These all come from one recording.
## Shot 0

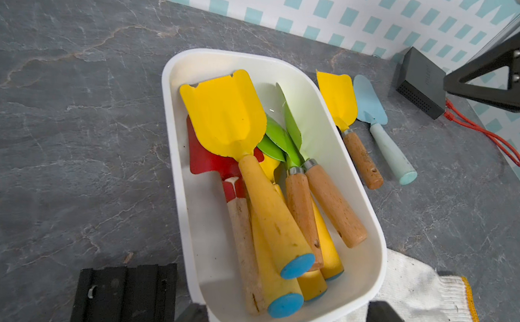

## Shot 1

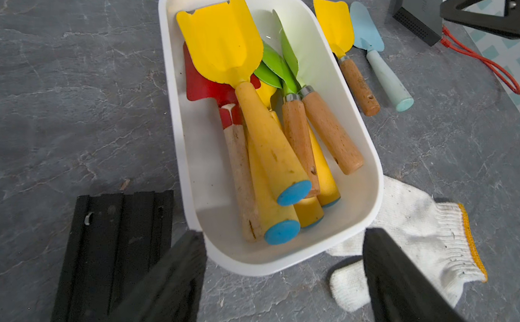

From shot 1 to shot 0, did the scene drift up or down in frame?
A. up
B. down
B
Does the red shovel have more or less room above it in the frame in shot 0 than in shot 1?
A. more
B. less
A
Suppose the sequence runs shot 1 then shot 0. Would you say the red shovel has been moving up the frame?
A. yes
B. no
B
